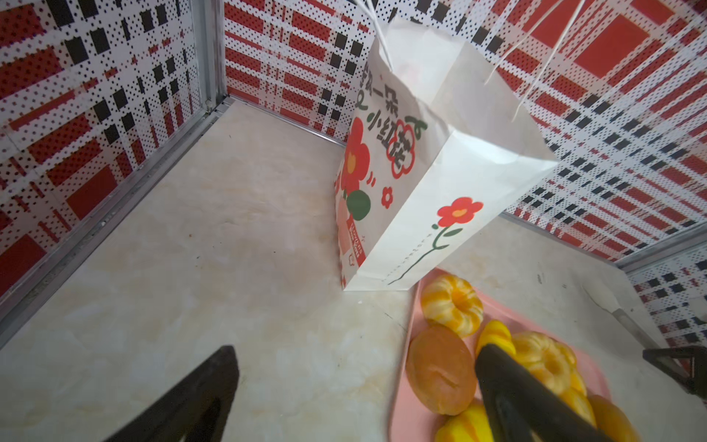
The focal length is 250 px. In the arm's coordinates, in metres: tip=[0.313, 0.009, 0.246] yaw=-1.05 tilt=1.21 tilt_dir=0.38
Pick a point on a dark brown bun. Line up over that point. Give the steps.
Dark brown bun: pixel (440, 371)
Where the gripper would land: (279, 418)
Gap right in the image ≈ 0.178 m
Gap up in the image ≈ 0.042 m
Image right, in the arm's axes = (cos(yaw), sin(yaw)) = (cos(-1.05), sin(-1.05)) = (0.498, -0.867)
Image up, in the arm's axes = (-sin(yaw), cos(yaw)) = (0.867, 0.498)
Move = gap right × image right + gap up × image up = 0.178 × (0.498, -0.867) + 0.042 × (0.867, 0.498) = (0.125, -0.133) m
Goal = tip + move = (0.313, 0.009) + (0.125, -0.133) = (0.438, -0.124) m
Distance to move = √(0.125² + (-0.133)²) = 0.183 m
Lined up before the move (within 0.02 m)? 0.183 ≥ 0.02, so no
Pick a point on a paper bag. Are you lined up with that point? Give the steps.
Paper bag: pixel (440, 172)
Where the gripper would land: (279, 418)
Gap right in the image ≈ 0.067 m
Gap up in the image ≈ 0.125 m
Image right, in the arm's axes = (cos(yaw), sin(yaw)) = (cos(-1.05), sin(-1.05)) = (0.498, -0.867)
Image up, in the arm's axes = (-sin(yaw), cos(yaw)) = (0.867, 0.498)
Move = gap right × image right + gap up × image up = 0.067 × (0.498, -0.867) + 0.125 × (0.867, 0.498) = (0.142, 0.004) m
Goal = tip + move = (0.313, 0.009) + (0.142, 0.004) = (0.455, 0.013) m
Distance to move = √(0.142² + 0.004²) = 0.142 m
Lined up (within 0.02 m)? 0.142 ≥ 0.02, so no
